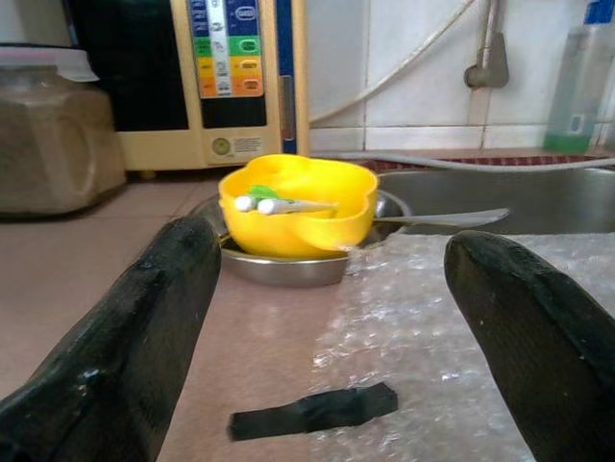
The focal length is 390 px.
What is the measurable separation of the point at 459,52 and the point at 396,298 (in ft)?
1.69

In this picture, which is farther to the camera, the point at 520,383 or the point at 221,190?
the point at 221,190

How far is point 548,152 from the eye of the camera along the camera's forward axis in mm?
588

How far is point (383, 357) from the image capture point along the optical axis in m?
0.16

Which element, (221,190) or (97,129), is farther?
(97,129)

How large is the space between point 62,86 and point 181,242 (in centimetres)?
32.9

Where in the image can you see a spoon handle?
(452, 219)

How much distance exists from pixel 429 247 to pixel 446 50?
0.47m

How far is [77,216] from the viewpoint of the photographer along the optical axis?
0.37 m

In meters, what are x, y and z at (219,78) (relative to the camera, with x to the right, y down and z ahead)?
(-0.096, -0.158, 0.404)

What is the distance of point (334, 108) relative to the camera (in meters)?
0.58

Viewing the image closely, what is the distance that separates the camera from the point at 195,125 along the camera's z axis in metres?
0.42

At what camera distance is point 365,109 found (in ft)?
1.93

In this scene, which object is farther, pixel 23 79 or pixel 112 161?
pixel 112 161

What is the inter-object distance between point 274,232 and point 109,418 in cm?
16.7

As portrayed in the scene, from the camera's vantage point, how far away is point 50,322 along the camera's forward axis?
21.9 centimetres

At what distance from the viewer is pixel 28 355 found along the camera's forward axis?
195 millimetres

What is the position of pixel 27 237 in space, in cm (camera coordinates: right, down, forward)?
(-24.0, 0.7, 32.4)
